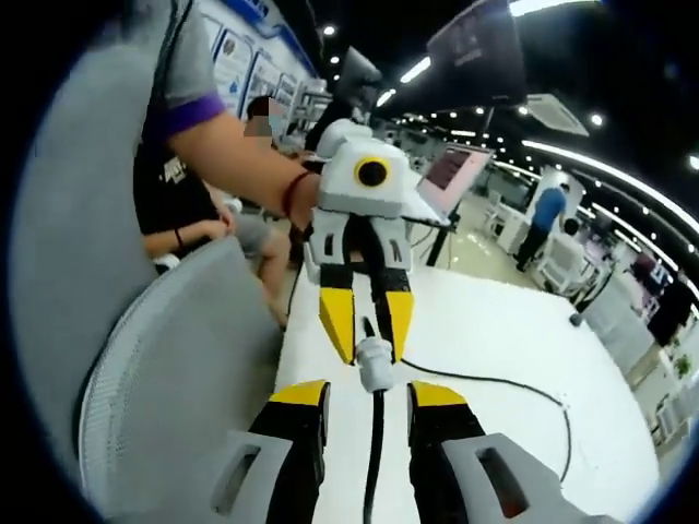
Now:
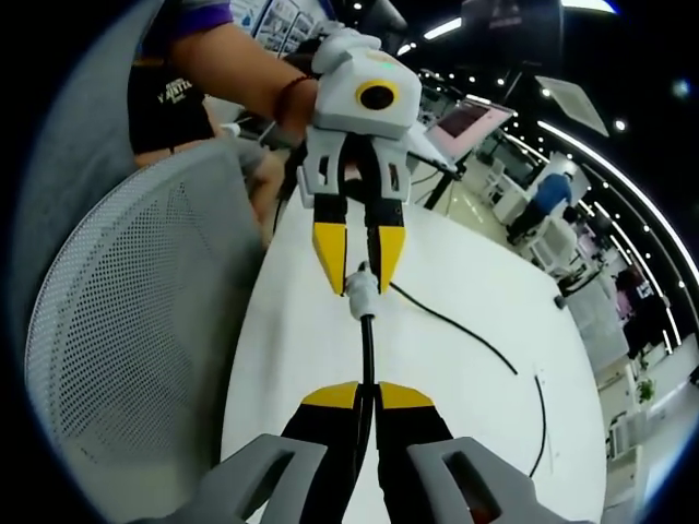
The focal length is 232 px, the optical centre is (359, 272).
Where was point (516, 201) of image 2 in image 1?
[517, 228]
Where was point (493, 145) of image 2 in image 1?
[485, 177]
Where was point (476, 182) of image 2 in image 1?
[477, 218]
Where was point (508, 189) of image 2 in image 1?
[508, 217]
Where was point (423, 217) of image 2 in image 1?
[427, 277]
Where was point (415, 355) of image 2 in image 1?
hidden
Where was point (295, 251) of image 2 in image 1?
[309, 330]
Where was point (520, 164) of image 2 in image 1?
[515, 188]
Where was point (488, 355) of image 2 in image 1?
[505, 395]
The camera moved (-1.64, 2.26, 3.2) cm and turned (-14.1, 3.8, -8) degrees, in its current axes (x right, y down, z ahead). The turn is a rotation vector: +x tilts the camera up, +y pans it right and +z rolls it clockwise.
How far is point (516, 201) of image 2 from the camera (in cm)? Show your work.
Match in image 1: (517, 228)
Lens distortion: too large to triangulate
Depth ≈ 294.1 cm
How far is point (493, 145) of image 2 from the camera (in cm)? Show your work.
Match in image 1: (485, 177)
Lens distortion: too large to triangulate
Depth ≈ 440.9 cm
